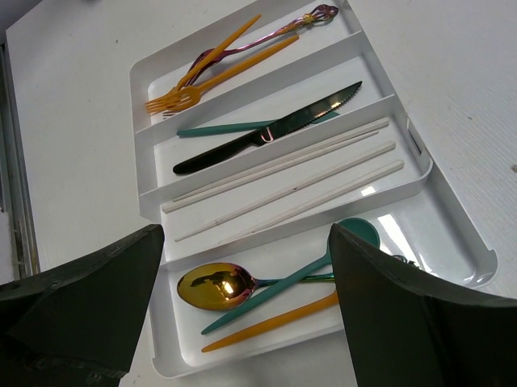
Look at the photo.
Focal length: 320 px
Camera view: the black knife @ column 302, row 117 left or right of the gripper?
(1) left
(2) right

2

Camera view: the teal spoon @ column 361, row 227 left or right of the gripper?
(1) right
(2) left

1

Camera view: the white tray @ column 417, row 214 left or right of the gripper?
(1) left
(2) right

2

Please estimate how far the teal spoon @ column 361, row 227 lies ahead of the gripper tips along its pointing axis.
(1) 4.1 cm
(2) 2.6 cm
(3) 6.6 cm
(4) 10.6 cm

3

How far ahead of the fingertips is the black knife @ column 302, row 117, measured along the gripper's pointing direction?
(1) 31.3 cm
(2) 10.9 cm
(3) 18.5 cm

3

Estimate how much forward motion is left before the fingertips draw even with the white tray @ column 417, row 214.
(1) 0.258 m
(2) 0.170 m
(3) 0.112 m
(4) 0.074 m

4

